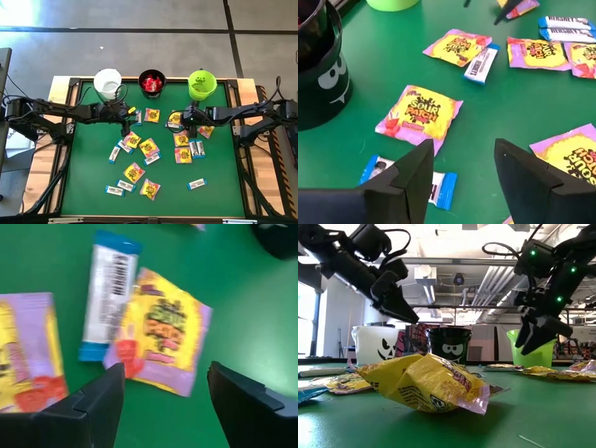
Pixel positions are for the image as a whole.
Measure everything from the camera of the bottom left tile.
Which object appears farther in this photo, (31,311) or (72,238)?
(72,238)

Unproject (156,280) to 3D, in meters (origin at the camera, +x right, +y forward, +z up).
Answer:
(0.006, 0.153, 0.042)

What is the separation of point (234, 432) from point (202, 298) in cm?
12.8

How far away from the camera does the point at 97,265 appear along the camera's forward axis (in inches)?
5.49

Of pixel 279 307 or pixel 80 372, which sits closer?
pixel 80 372

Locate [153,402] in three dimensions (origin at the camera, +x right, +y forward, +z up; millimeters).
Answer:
(4, 153, -51)

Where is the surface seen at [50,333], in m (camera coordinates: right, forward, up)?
(-0.062, 0.125, 0.001)

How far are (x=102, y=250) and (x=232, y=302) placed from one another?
5.10 inches

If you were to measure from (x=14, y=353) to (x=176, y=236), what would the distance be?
0.156 m

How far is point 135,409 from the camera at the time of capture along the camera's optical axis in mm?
147

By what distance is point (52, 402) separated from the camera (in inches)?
4.79

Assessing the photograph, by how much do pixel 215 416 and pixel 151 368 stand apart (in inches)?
3.10

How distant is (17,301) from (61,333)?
3.1cm

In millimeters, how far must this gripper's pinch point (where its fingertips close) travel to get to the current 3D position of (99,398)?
51

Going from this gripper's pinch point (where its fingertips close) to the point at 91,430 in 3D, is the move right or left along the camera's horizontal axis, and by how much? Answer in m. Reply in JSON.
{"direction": "left", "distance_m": 0.028}

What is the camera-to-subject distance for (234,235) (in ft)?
0.687

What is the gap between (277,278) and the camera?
9.06 inches

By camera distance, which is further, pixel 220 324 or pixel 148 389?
pixel 220 324

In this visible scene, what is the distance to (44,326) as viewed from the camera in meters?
0.124

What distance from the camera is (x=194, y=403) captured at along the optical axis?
16.7cm

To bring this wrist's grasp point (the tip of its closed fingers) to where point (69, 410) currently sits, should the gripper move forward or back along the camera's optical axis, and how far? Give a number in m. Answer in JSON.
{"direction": "back", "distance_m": 0.052}

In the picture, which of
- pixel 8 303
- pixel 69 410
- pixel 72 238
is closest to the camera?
pixel 69 410

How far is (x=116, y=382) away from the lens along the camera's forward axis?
0.276 feet

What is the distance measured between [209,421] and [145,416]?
0.059 m

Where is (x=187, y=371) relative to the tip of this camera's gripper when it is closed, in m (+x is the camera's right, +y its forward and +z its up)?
(0.020, 0.052, -0.009)

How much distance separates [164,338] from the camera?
151mm

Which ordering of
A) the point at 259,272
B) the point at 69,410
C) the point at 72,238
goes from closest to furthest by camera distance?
the point at 69,410 → the point at 72,238 → the point at 259,272
